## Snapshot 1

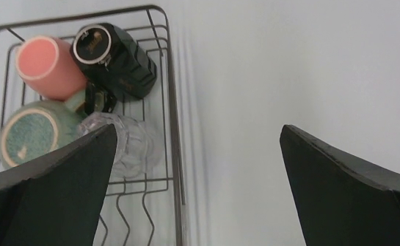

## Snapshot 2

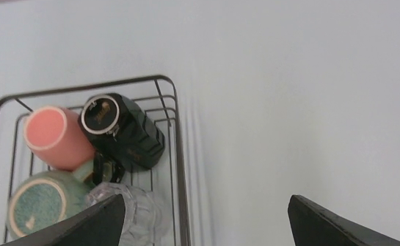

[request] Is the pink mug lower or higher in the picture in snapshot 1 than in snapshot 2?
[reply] Higher
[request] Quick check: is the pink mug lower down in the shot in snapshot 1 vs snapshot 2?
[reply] No
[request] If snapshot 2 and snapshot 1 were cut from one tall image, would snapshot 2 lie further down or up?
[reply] Up
